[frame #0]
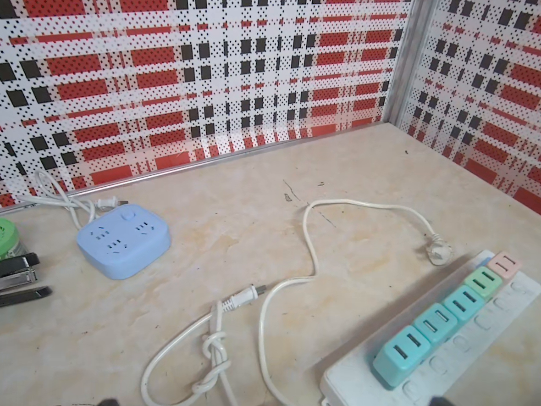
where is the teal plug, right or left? Right.
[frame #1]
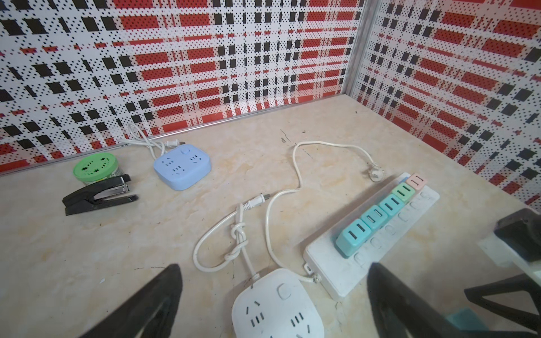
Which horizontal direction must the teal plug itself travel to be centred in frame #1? Left.
